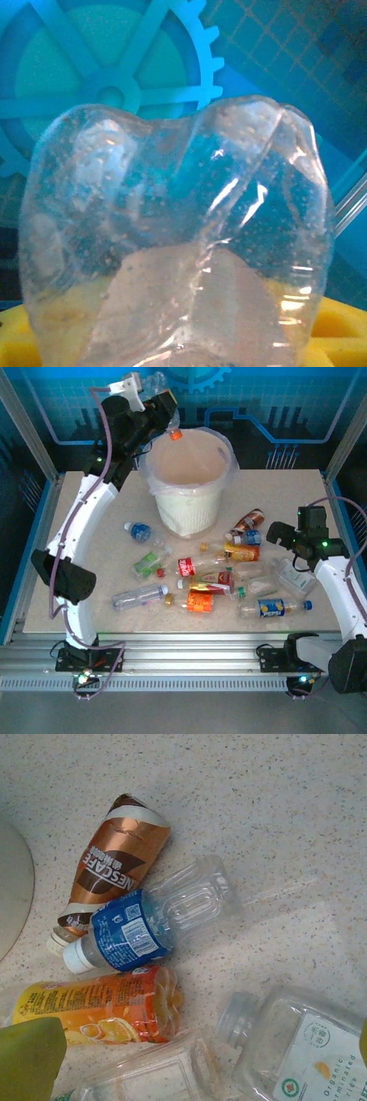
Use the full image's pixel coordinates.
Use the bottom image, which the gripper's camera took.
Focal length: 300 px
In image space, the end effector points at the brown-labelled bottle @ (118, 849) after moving up.
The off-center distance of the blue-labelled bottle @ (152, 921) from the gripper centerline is 44mm to the left.
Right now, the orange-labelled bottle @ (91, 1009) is 165mm from the gripper tips.
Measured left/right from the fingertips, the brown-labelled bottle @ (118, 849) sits 79mm to the left.
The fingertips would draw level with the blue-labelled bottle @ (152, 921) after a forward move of 141mm.
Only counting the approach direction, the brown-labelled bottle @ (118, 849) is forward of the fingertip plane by 192mm.
